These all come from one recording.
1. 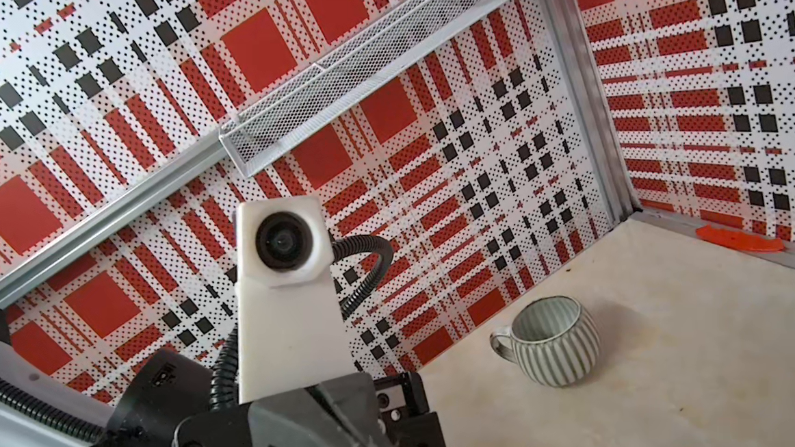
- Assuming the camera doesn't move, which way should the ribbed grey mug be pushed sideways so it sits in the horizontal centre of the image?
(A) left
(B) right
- A
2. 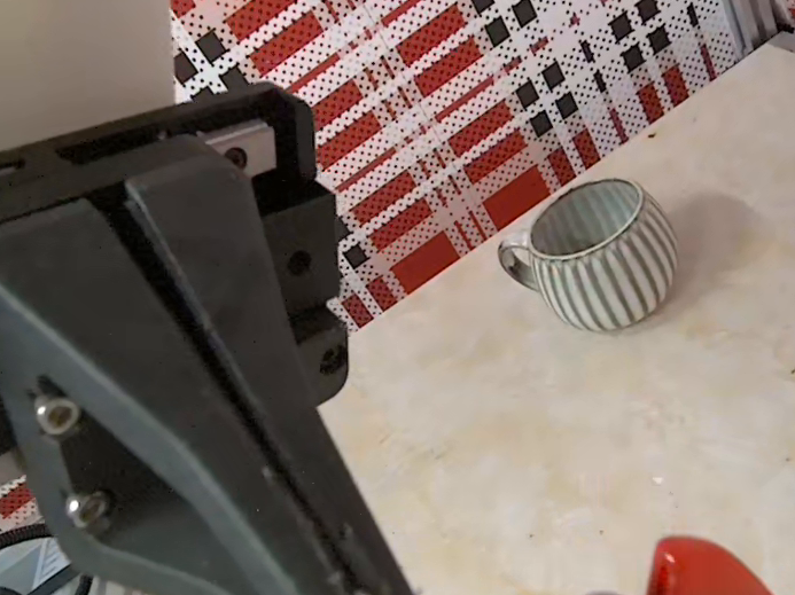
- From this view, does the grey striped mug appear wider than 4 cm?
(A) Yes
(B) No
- A
